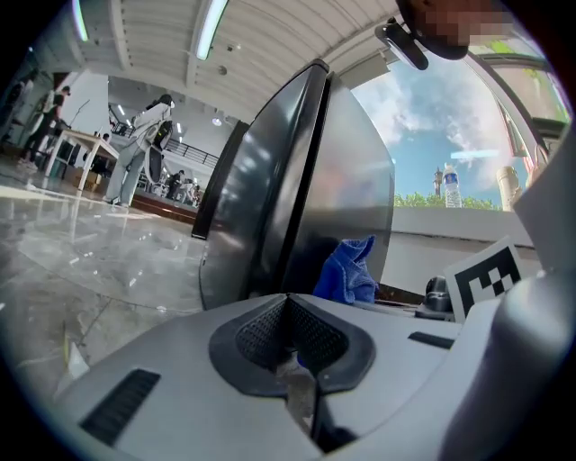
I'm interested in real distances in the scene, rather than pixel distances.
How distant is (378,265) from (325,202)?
0.830 feet

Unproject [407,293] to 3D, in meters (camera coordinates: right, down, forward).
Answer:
(0.396, 0.219, 0.339)

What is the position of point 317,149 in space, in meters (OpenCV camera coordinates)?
(0.034, -0.092, 0.143)

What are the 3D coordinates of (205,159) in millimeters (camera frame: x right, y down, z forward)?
(-4818, -4009, 6786)

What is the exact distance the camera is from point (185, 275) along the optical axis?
0.329m

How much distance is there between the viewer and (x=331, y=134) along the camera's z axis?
15.7cm

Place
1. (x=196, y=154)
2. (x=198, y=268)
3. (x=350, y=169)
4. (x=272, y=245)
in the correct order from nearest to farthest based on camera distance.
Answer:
(x=272, y=245) → (x=350, y=169) → (x=198, y=268) → (x=196, y=154)

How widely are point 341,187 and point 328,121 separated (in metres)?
0.094

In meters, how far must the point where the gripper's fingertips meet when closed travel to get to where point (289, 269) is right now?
0.025

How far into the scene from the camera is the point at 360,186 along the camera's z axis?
20.6cm

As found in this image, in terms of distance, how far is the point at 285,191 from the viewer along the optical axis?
0.416 ft

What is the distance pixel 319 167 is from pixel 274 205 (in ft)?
0.239

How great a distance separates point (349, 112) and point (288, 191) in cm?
20.7

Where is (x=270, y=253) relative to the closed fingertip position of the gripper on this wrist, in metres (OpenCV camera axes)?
(-0.024, -0.030, 0.014)

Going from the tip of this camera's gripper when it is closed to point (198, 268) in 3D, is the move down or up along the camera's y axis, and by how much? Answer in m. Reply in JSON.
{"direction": "down", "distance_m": 0.083}

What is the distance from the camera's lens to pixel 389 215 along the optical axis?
12.20 inches

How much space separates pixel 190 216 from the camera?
6.308 ft

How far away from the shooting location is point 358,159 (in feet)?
0.660

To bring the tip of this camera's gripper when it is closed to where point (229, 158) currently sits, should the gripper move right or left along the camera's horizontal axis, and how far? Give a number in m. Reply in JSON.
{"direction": "left", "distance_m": 0.486}

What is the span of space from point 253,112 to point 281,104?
12.265ft

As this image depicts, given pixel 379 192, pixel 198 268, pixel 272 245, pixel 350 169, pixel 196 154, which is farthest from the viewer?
pixel 196 154

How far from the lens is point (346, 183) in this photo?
0.181 m

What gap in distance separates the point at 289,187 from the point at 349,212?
109 millimetres

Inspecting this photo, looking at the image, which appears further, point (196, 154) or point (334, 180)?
point (196, 154)

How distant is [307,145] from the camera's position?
13.6 centimetres

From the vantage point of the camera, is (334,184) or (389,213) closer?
(334,184)

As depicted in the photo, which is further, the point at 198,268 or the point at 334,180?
the point at 198,268
